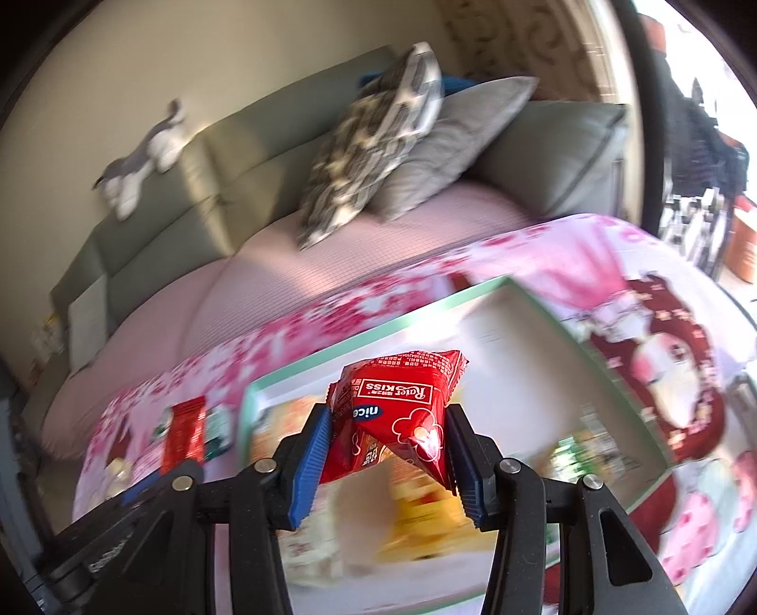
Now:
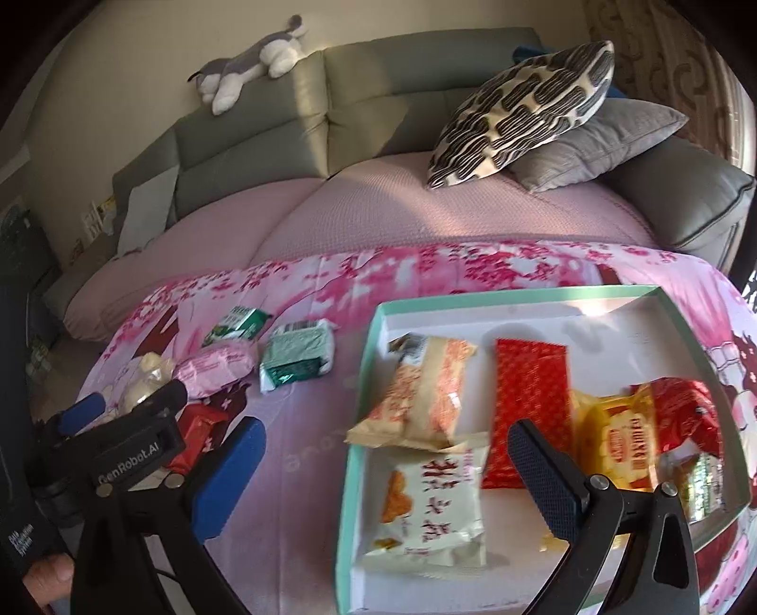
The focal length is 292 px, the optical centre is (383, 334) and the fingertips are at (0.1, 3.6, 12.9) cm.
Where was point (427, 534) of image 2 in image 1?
[296, 551]
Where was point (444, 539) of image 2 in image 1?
[308, 555]
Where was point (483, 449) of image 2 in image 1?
[331, 484]
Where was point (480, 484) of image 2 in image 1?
[335, 512]
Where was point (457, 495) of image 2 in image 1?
[313, 521]
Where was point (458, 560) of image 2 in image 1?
[324, 572]
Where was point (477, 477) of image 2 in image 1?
[327, 507]
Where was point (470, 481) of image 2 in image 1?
[321, 510]
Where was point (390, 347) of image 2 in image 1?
[259, 418]
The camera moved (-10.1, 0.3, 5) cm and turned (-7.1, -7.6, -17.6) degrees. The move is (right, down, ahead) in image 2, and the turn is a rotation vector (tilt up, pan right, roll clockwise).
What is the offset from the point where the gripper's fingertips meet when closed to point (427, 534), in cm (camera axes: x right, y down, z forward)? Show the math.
Same point in image 1: (296, 551)
Lens distortion: too large to triangulate
Depth ≈ 12.8 cm
Right of the camera ≈ 2.4 cm
Down from the camera ≈ 10.7 cm
Offset = (right, down, depth) - fingertips = (2.4, 10.7, 12.8) - (0.1, 3.6, 12.9) = (2.3, 7.1, -0.1) cm
Would closing now pinch that exact spot? no
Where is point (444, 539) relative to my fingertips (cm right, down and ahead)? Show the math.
Same point in image 1: (308, 555)
Lens distortion: too large to triangulate
Depth ≈ 12.5 cm
Right of the camera ≈ 3.2 cm
Down from the camera ≈ 10.9 cm
Offset = (right, down, depth) - fingertips = (3.2, 10.9, 12.5) - (0.1, 3.6, 12.9) = (3.1, 7.3, -0.4) cm
Would closing now pinch that exact spot? no
